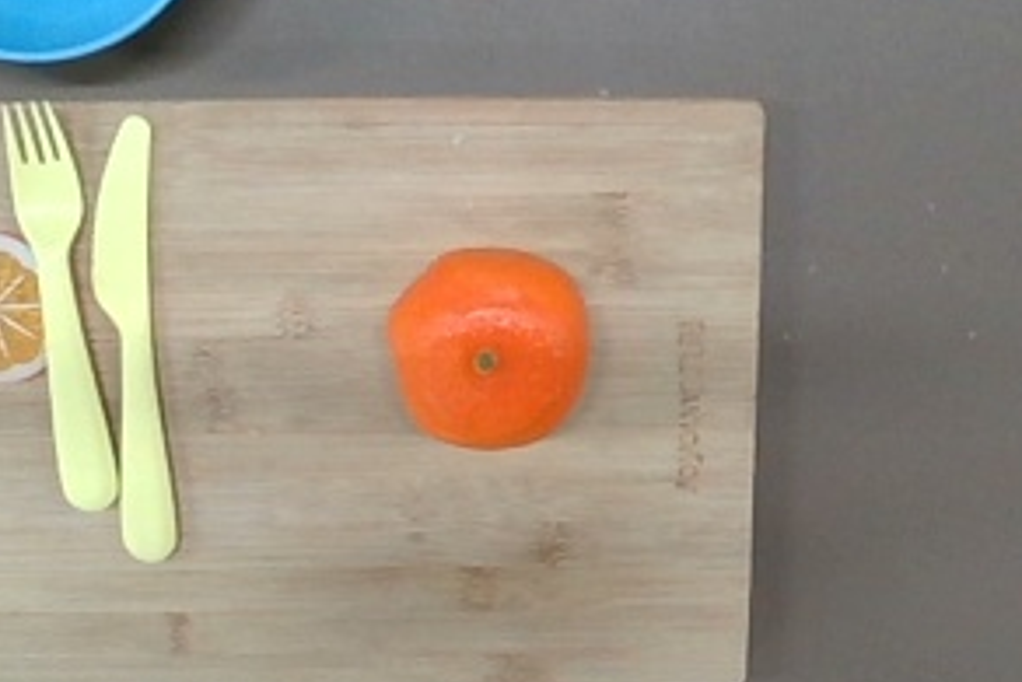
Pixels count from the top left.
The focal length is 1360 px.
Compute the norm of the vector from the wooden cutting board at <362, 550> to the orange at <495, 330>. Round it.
From the wooden cutting board at <362, 550> to the orange at <495, 330> it is 13 centimetres.
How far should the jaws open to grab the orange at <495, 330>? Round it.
The orange at <495, 330> has a width of 7 centimetres.
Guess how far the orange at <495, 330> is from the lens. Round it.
The camera sees the orange at <495, 330> at a depth of 47 centimetres.
